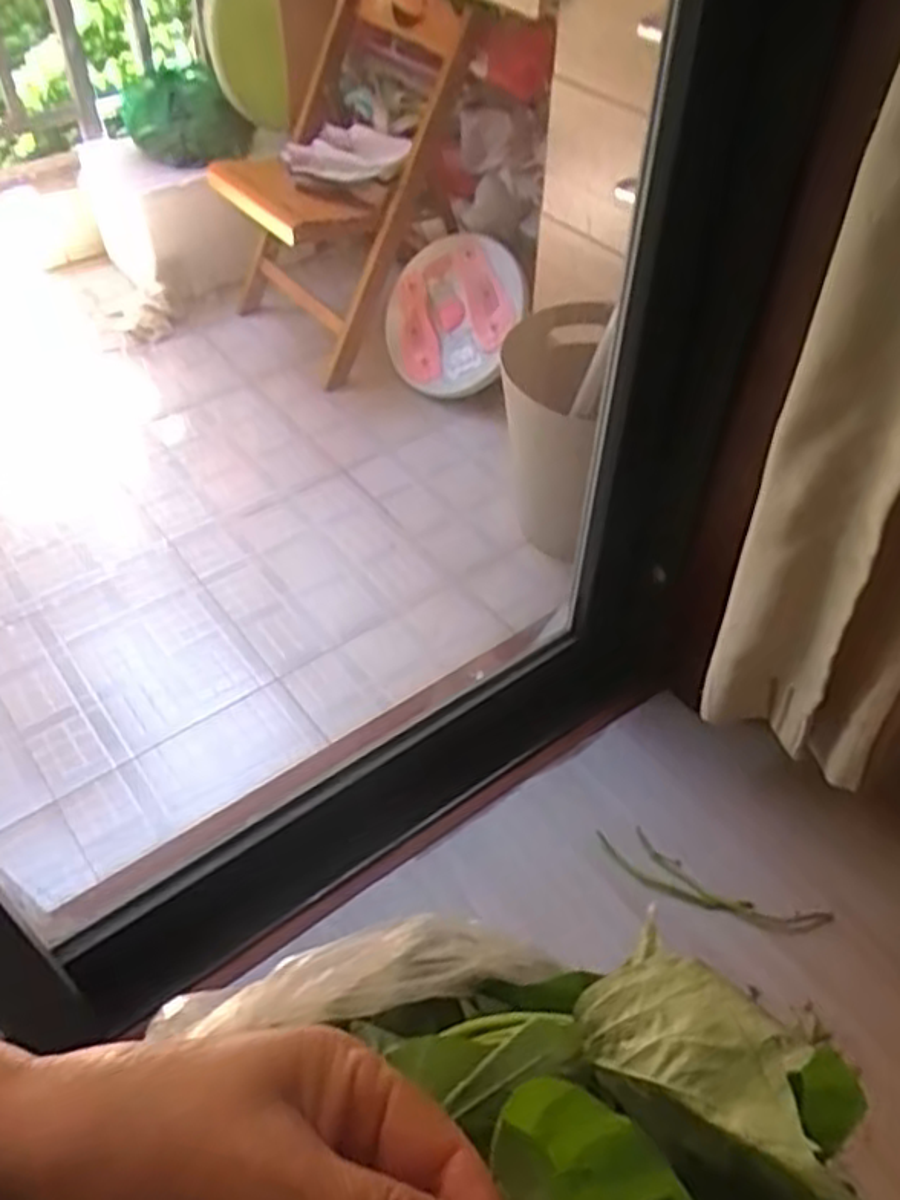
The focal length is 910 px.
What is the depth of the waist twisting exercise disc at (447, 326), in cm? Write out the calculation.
Opposite edges: (455, 234), (455, 399)
Real size ~ 29.4 cm
Size in pixels = 399 - 234 = 165 px
Distance from the camera = focal length * real size / size in pixels = 910 * 29.4 / 165 = 162.1 cm
